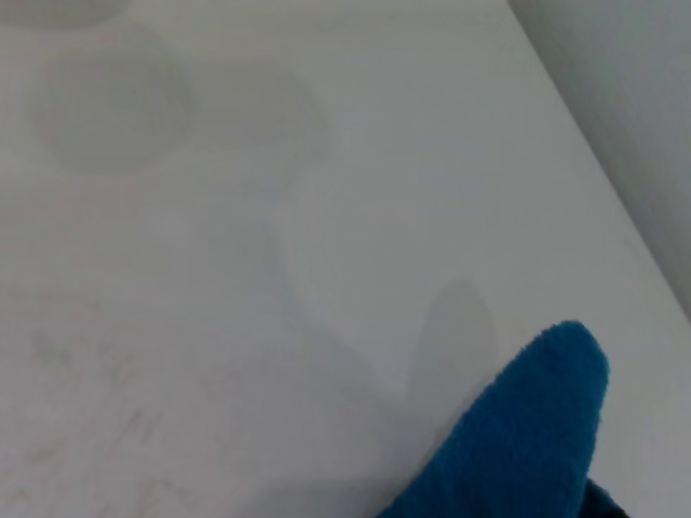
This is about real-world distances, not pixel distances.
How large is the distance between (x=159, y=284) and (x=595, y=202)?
9.07 inches

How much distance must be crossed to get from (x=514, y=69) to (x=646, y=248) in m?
0.12

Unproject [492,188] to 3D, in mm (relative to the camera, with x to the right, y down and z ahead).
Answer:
(68, -35, 319)

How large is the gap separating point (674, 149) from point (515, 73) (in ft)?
0.30

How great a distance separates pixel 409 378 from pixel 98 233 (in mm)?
126

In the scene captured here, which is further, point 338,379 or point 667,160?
point 667,160

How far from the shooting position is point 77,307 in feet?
0.70

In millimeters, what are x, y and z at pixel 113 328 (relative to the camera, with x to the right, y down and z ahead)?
(-78, 22, 216)

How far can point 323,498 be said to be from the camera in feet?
0.73

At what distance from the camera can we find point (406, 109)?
1.041 feet

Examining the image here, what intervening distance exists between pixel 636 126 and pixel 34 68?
279 millimetres

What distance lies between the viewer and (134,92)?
0.26m

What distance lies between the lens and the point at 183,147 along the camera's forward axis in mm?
255

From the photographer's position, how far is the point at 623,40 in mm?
333

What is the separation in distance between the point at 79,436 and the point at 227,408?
4.6cm

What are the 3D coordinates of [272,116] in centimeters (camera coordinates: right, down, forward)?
(-3.4, -6.2, 28.1)

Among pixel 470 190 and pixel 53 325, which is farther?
pixel 470 190

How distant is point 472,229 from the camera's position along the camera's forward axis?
302 millimetres

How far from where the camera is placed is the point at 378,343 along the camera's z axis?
0.26 metres

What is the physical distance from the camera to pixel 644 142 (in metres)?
0.34
